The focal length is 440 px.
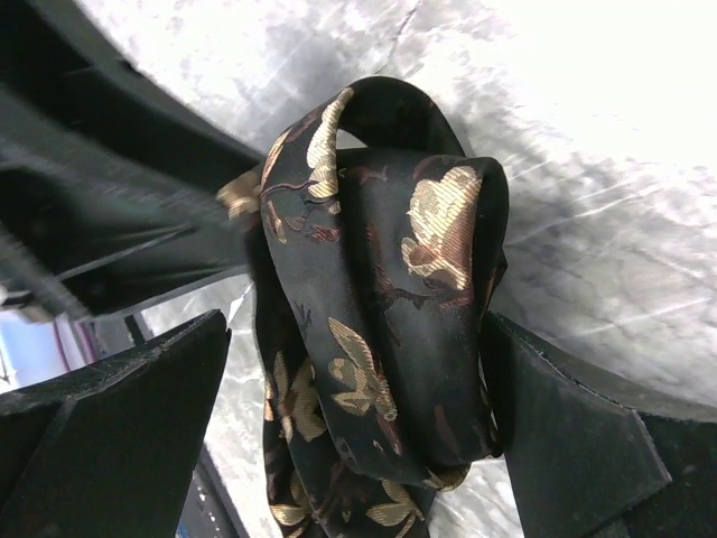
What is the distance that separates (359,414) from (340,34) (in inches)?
5.96

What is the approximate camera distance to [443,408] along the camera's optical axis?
0.365 feet

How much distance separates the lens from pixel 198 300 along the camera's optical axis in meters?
0.295

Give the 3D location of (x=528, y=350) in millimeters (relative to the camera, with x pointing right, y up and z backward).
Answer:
(39, -20, -106)

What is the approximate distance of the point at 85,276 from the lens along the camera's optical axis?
0.156 m

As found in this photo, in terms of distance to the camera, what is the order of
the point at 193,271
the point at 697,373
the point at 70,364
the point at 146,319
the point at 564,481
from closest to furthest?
the point at 564,481
the point at 697,373
the point at 193,271
the point at 146,319
the point at 70,364

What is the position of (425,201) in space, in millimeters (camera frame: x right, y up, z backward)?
(14, 15, -104)

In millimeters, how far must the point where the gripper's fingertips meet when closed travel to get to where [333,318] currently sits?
29

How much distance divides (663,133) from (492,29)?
0.204 feet

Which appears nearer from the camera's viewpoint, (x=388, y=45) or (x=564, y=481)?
(x=564, y=481)

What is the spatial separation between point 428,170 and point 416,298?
1.22 inches

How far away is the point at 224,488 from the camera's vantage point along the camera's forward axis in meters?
0.308

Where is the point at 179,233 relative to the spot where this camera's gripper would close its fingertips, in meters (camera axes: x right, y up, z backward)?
(-0.059, 0.030, -0.001)

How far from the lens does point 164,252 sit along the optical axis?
6.17 inches

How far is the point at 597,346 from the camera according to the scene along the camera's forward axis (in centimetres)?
13.4

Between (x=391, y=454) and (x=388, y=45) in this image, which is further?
(x=388, y=45)

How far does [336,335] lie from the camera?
4.78 inches

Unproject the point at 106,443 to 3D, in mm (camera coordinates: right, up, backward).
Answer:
(-49, -33, -82)

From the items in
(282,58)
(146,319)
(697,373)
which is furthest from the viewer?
(146,319)

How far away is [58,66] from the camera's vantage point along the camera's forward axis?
0.496 feet

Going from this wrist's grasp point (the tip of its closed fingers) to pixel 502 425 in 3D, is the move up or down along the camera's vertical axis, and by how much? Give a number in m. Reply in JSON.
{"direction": "down", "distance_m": 0.027}

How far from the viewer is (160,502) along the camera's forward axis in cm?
10.2

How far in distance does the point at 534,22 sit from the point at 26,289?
7.39 inches

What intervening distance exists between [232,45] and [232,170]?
0.325 ft

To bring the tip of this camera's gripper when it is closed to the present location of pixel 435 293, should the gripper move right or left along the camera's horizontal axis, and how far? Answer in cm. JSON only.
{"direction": "right", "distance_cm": 2.1}

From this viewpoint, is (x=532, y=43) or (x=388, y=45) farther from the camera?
(x=388, y=45)

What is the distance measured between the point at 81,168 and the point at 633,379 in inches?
6.84
